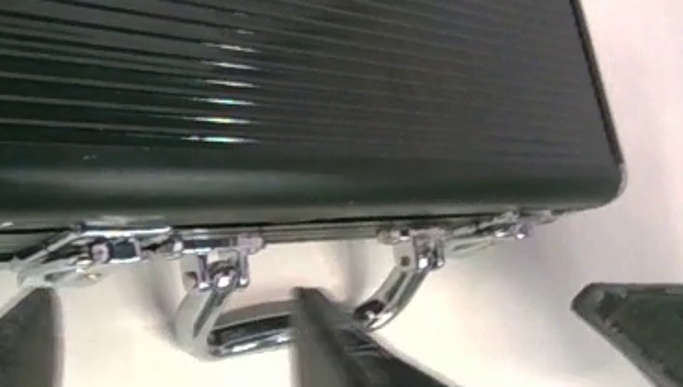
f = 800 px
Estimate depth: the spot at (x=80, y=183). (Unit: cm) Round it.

16

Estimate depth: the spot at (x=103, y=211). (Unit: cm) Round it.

16

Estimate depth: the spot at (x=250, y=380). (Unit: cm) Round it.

26

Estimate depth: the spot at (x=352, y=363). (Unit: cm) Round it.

10

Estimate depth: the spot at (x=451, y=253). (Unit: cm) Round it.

35

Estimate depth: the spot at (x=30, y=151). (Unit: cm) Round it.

15

